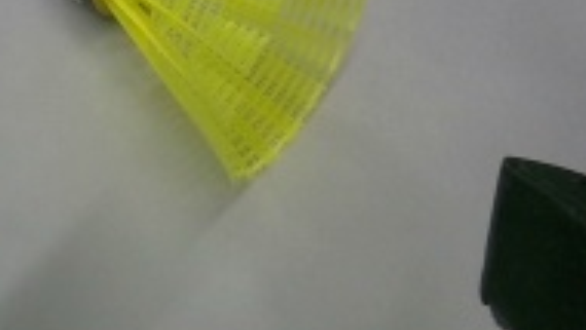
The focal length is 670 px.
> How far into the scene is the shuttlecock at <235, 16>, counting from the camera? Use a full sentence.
The estimated depth of the shuttlecock at <235, 16> from the camera is 13.4 cm.
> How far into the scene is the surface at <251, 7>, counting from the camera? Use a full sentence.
The estimated depth of the surface at <251, 7> from the camera is 13.3 cm.
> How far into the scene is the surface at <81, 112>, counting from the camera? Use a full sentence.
The estimated depth of the surface at <81, 112> from the camera is 16.3 cm.
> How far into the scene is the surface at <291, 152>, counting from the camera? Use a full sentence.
The estimated depth of the surface at <291, 152> from the camera is 18.5 cm.
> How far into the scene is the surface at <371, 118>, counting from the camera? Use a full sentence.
The estimated depth of the surface at <371, 118> from the camera is 20.3 cm.
